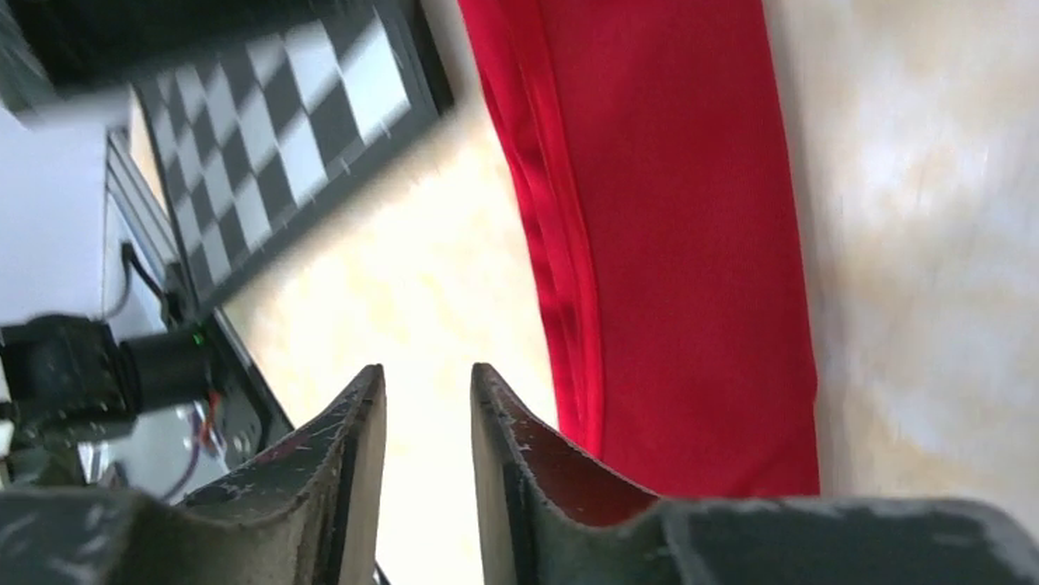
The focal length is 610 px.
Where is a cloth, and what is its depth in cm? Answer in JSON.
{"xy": [620, 34], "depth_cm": 17.6}
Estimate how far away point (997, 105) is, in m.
0.129
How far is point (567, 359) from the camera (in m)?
0.214
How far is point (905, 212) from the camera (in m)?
0.144
